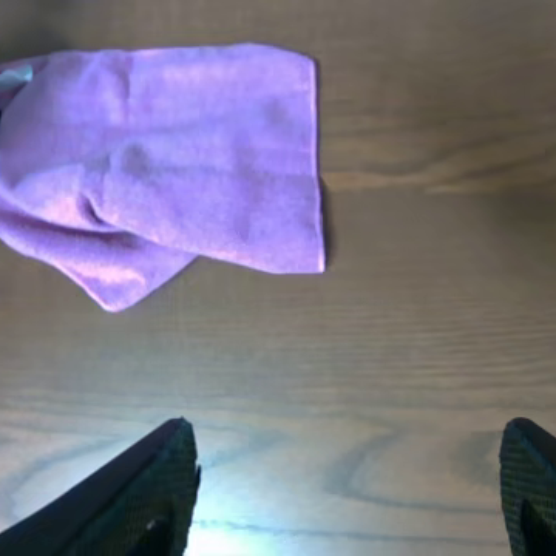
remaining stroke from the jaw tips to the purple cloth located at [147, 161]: 0.278 m
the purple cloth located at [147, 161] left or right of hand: left
